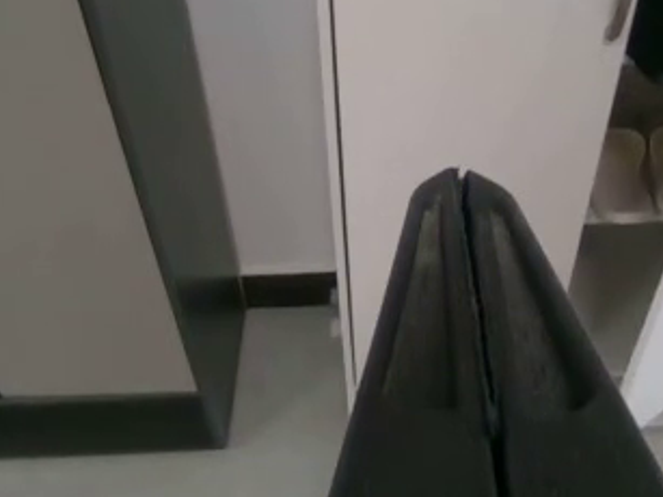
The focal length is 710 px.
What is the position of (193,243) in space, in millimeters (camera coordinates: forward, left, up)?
(835, 158, 7)

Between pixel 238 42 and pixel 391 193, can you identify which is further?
pixel 238 42

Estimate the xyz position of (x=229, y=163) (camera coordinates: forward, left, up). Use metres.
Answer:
(0.980, 0.137, 0.118)

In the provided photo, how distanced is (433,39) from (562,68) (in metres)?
0.12

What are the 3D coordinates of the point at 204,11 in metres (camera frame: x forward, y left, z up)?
(0.832, 0.148, 0.278)

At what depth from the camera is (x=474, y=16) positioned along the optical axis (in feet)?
1.78

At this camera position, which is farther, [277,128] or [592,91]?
[277,128]

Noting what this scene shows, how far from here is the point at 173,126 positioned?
761mm

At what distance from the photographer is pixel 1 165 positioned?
2.136 ft

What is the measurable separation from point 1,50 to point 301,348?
2.045ft

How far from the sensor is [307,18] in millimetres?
827

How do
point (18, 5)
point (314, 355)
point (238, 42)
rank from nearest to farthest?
point (18, 5), point (238, 42), point (314, 355)

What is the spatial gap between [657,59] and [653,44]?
0.02 metres

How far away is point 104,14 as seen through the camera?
57.0cm

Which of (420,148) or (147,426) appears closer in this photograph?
(420,148)

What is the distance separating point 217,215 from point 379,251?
0.32 meters

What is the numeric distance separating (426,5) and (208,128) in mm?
443

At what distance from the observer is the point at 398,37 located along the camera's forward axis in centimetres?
55.6

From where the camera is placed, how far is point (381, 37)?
1.825 ft

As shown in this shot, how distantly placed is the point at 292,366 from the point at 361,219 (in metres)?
0.43

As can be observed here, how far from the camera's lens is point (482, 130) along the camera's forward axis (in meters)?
0.61

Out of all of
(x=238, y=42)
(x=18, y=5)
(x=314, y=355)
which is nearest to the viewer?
(x=18, y=5)

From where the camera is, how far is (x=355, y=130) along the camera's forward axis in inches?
24.30
